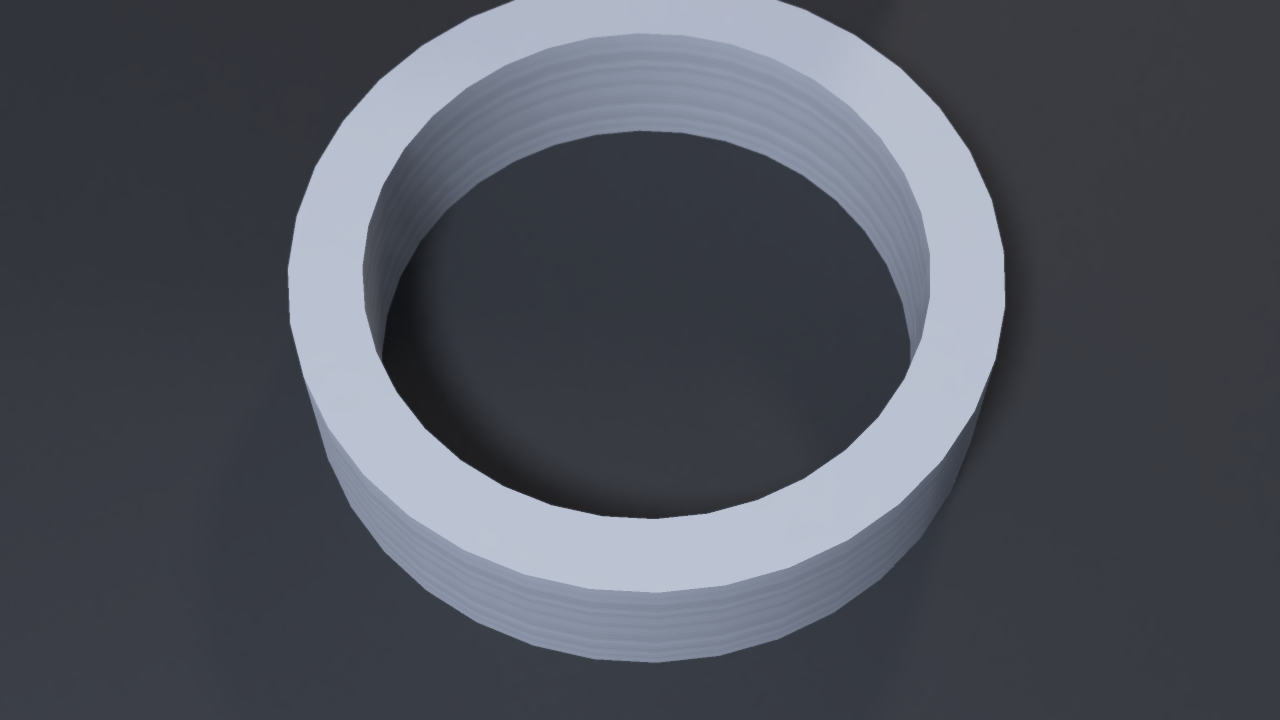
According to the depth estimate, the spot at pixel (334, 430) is 11 in from the camera.
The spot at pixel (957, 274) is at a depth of 11 in.
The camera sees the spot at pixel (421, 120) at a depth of 12 in.
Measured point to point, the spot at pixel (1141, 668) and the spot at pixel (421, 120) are 5 in apart.
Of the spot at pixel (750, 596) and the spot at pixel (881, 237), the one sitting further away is the spot at pixel (881, 237).
